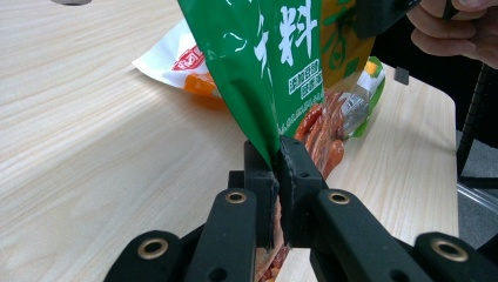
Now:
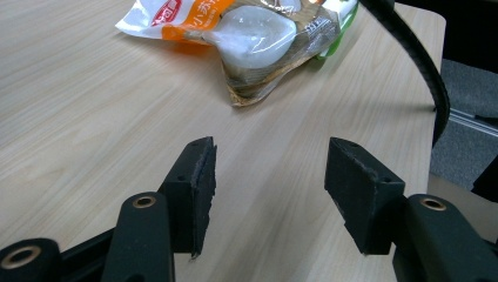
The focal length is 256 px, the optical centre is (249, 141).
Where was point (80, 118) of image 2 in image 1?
[83, 178]
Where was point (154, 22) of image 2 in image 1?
[176, 66]
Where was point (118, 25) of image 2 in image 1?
[134, 63]
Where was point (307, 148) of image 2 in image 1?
hidden
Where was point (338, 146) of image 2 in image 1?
on the gripper
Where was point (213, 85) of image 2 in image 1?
[236, 151]
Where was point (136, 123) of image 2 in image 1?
[150, 194]
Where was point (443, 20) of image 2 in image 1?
[452, 103]
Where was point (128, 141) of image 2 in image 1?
[140, 219]
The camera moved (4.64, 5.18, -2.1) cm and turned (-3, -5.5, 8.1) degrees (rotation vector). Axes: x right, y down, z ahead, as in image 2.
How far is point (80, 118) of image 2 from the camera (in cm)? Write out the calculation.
Same point in image 1: (83, 178)
Lens distortion: small
With the camera's turn undone = (83, 178) rotated by (3, 5.5, -8.1) degrees = (122, 183)
Shift in y = 183 - 118 = 65 px
Pixels from centre = 183 - 141 = 42 px
Depth = (focal length * move down - pixels from centre * move ahead) / shift = (256 * 5.18 - 42 * (-2.1)) / 65 = (1326.08 - (-88.2)) / 65 = 1414.28 / 65 = 21.8 cm
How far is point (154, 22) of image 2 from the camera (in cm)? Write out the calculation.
Same point in image 1: (176, 66)
Lens distortion: small
With the camera's turn undone = (176, 66) rotated by (3, 5.5, -8.1) degrees = (190, 63)
Shift in y = 63 - 22 = 41 px
Pixels from centre = 63 - 141 = -78 px
Depth = (focal length * move down - pixels from centre * move ahead) / shift = (256 * 5.18 - (-78) * (-2.1)) / 41 = (1326.08 - 163.8) / 41 = 1162.28 / 41 = 28.3 cm
